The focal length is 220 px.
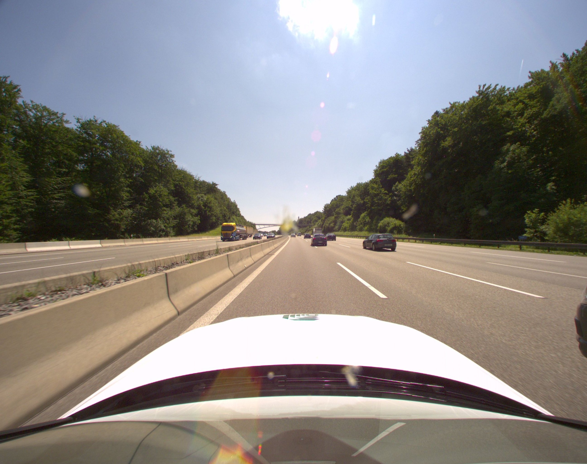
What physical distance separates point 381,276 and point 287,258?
6.43m

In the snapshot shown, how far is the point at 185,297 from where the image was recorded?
14.9ft

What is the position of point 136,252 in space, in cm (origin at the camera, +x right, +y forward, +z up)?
(-1391, 1899, -184)

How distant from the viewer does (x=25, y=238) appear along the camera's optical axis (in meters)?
5.32

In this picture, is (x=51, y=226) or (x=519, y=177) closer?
(x=51, y=226)

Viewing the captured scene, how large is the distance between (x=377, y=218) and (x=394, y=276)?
200 ft

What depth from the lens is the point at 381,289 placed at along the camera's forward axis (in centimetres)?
577

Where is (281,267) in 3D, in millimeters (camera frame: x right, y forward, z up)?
(-705, 9773, -1627)

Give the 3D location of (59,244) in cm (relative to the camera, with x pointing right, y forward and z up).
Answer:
(-656, 605, -37)

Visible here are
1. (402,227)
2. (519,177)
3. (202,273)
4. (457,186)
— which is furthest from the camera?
(402,227)

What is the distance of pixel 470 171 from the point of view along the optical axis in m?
38.8

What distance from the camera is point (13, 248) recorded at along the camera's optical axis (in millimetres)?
5068

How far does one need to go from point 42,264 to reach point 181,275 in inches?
181

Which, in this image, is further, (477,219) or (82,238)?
(477,219)

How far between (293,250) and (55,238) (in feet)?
48.6

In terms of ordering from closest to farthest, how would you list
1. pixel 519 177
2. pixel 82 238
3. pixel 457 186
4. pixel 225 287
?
pixel 225 287
pixel 82 238
pixel 519 177
pixel 457 186

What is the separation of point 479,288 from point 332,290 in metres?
3.88

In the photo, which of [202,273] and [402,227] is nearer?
[202,273]

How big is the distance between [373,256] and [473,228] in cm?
2838

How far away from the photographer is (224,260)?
715 centimetres

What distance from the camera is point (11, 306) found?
2.85 meters

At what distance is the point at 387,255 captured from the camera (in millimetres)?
14513

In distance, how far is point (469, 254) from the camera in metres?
14.8
